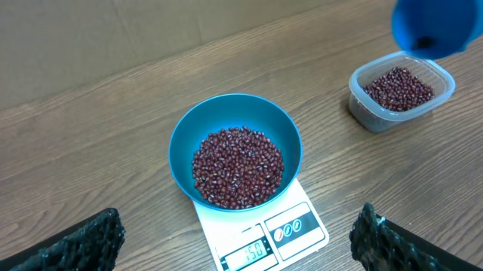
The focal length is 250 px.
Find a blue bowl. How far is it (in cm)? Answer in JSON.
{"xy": [234, 110], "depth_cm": 37.1}
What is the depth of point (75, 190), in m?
0.390
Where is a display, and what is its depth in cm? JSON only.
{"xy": [252, 252], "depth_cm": 32.0}
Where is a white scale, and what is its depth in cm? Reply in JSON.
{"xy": [262, 238], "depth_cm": 32.8}
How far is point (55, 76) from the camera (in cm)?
48.3
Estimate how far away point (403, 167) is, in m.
0.398
